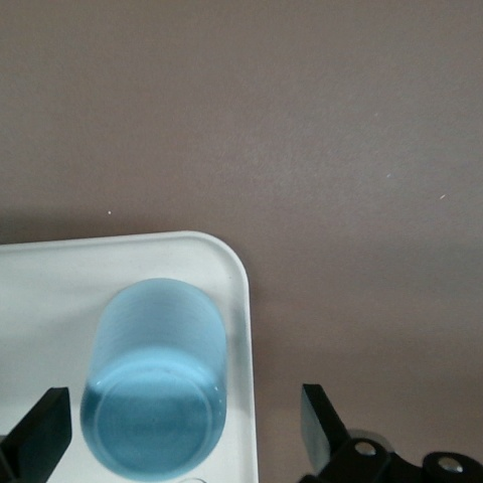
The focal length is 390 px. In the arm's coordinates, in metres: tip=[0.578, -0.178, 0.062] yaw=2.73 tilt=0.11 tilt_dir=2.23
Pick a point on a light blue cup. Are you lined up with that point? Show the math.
Light blue cup: pixel (154, 403)
Going straight down, the gripper lands at: (187, 393)
Gap right in the picture ≈ -0.013 m
Gap up in the picture ≈ 0.009 m, after correcting for the viewing angle (in raw pixels, the point is below the landing spot)
Picture right, in the arm's axes = (cos(yaw), sin(yaw)) = (cos(2.73), sin(2.73)) = (-0.916, 0.400)
Picture up, in the arm's axes = (-sin(yaw), cos(yaw)) = (-0.400, -0.916)
Move = gap right × picture right + gap up × picture up = -0.013 × (-0.916, 0.400) + 0.009 × (-0.400, -0.916) = (0.008, -0.013) m
New position = tip + move = (0.578, -0.178) + (0.008, -0.013) = (0.586, -0.191) m
Length of the move = √(0.008² + (-0.013)²) = 0.015 m
Lined up (within 0.02 m)? 0.015 < 0.02, so yes
